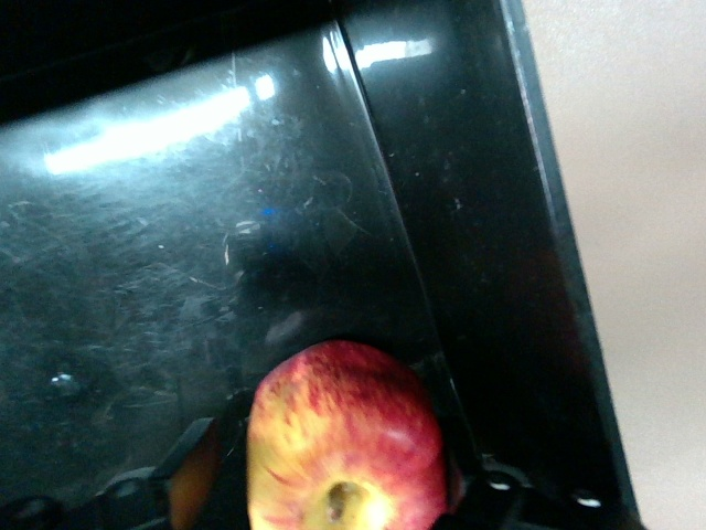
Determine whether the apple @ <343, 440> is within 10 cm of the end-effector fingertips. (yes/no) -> Yes
